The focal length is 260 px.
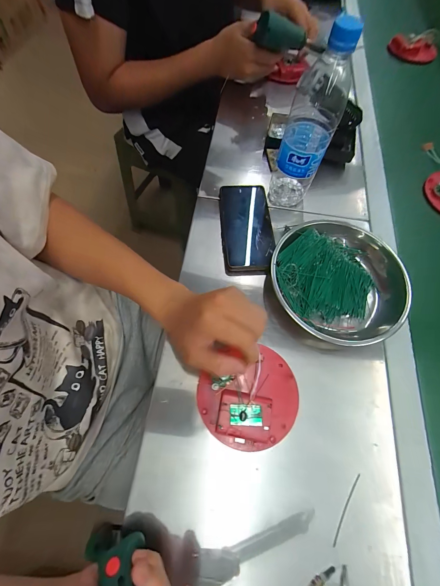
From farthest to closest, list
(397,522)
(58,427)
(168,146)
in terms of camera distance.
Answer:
(168,146), (58,427), (397,522)

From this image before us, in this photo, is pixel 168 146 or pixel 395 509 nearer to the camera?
pixel 395 509

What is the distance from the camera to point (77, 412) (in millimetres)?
362

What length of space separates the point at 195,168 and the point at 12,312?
2.255 feet

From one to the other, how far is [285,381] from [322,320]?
104mm

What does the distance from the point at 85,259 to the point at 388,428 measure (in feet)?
1.405

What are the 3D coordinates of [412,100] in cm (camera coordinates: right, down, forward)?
(59.7, -59.8, 79.7)

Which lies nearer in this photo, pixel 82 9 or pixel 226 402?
pixel 226 402

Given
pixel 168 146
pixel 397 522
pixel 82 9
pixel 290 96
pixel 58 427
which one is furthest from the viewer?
pixel 168 146

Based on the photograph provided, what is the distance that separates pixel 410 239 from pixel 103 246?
0.602 meters

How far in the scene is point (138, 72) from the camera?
1.944ft

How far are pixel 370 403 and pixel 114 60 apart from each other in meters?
0.788

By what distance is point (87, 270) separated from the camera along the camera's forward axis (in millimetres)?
325

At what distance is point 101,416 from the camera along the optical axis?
40.0 cm

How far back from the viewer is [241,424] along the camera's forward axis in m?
0.287

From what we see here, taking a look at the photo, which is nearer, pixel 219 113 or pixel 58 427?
pixel 58 427

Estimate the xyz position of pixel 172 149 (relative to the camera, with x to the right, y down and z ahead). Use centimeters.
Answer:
(-14.0, -42.1, 75.1)

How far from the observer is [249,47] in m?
0.509

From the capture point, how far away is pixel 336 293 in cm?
36.2

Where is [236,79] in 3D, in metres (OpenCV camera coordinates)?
(0.038, -0.476, 0.572)

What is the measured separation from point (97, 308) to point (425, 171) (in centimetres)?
70.2

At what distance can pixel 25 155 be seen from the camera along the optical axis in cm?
28.1

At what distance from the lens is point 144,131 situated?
28.00 inches
